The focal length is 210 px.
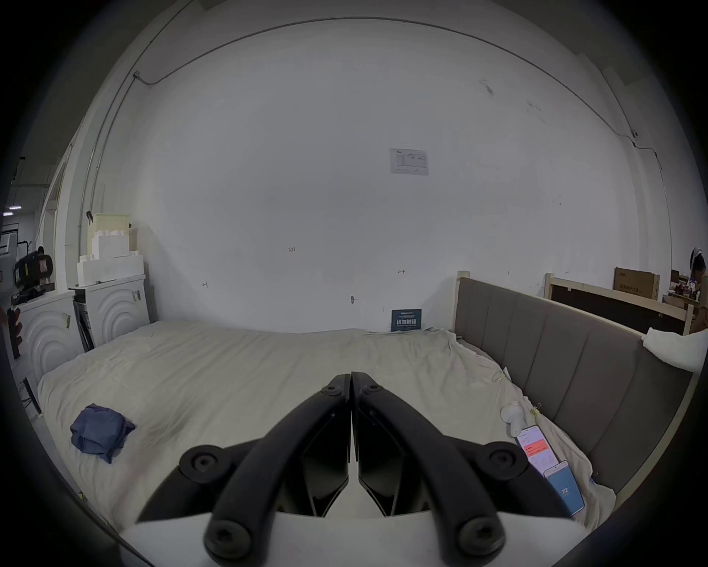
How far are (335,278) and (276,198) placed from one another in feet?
1.876

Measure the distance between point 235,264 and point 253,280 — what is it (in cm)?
15.9

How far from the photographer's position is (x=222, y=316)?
1.182 m

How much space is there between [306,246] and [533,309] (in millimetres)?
1061

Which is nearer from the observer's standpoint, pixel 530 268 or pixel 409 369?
pixel 409 369

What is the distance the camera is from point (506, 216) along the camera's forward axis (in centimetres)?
105.7

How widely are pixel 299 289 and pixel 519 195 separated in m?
1.541

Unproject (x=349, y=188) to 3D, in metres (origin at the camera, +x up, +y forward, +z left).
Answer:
(0.520, 1.067, 0.027)

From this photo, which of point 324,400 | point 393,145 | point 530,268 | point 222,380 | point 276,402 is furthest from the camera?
point 530,268

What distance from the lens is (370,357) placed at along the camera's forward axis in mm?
824

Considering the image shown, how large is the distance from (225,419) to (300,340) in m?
0.590

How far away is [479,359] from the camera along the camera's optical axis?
2.183 ft

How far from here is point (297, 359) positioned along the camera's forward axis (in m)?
0.807

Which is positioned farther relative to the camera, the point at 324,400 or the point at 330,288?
the point at 330,288

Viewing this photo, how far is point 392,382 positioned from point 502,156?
1499 millimetres

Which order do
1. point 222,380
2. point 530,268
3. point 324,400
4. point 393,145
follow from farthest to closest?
point 530,268, point 393,145, point 222,380, point 324,400

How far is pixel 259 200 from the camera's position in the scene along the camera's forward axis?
3.537ft

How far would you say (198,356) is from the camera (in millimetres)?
731

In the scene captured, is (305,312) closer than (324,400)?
No

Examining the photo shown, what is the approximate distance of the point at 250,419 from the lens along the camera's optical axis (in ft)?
1.454

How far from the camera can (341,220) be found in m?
1.094

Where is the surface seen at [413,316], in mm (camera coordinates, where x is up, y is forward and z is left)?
(-183, 1160, -341)

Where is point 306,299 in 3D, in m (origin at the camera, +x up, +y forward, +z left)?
(-0.085, 1.157, 0.266)
